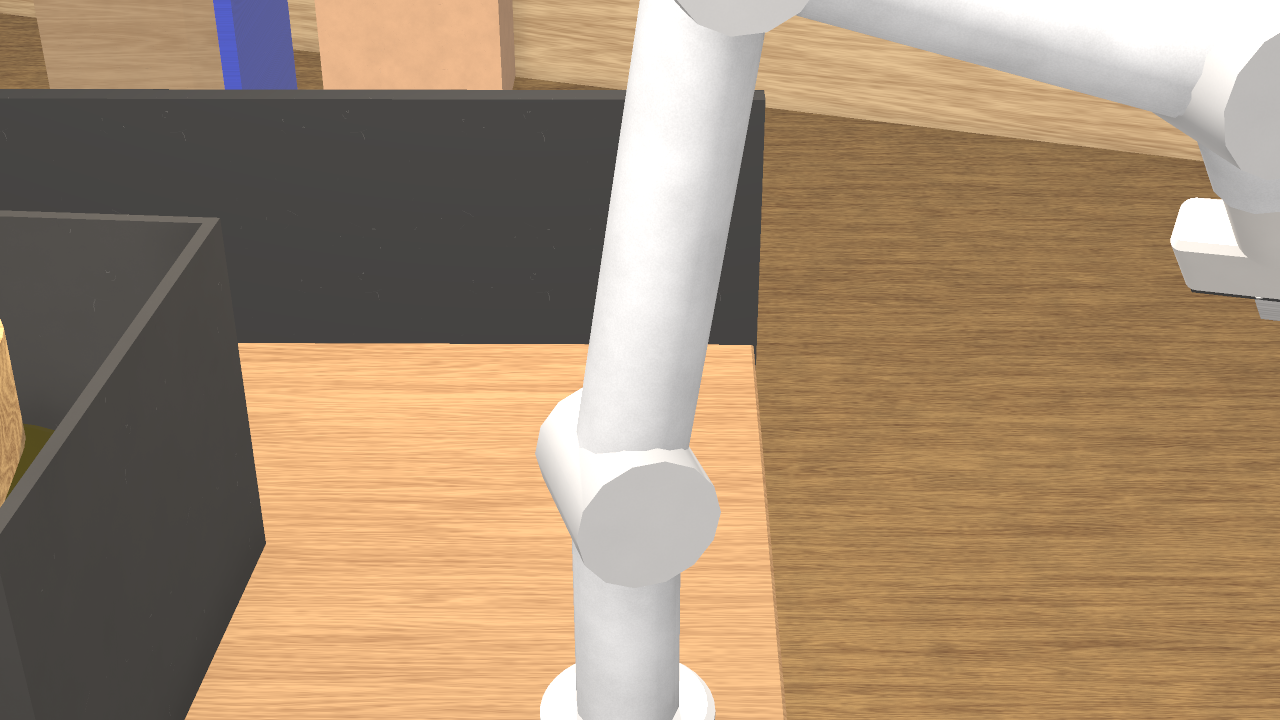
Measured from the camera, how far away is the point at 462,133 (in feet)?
4.256

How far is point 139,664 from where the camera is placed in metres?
0.832

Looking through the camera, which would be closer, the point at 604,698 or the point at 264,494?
the point at 604,698

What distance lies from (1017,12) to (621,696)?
0.375 metres

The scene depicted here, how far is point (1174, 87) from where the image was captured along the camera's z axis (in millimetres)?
678

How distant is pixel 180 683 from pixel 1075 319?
8.187 feet

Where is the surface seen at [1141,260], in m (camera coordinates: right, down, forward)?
(0.992, -0.197, 3.350)

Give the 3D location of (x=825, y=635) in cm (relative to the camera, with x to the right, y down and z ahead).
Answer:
(25.8, 38.4, 235.7)

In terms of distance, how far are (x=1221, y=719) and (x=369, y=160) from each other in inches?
57.46

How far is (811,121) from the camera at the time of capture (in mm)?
3980

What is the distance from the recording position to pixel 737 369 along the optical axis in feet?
3.990

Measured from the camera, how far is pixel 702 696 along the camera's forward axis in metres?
0.863

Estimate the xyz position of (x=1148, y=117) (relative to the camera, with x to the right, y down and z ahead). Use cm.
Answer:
(113.1, -53.9, 376.5)

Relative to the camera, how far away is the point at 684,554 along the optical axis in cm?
77.6

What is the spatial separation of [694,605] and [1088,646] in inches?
58.87

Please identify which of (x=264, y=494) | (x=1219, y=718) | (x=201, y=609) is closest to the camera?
(x=201, y=609)

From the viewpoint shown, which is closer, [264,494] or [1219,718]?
[264,494]

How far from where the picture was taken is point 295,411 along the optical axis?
116.9cm

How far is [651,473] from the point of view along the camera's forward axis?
2.452 ft

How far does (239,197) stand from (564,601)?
1.674 ft

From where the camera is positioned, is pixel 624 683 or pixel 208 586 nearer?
pixel 624 683

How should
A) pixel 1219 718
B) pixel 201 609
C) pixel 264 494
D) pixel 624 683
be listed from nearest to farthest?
pixel 624 683, pixel 201 609, pixel 264 494, pixel 1219 718

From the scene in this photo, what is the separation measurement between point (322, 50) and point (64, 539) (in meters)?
3.246
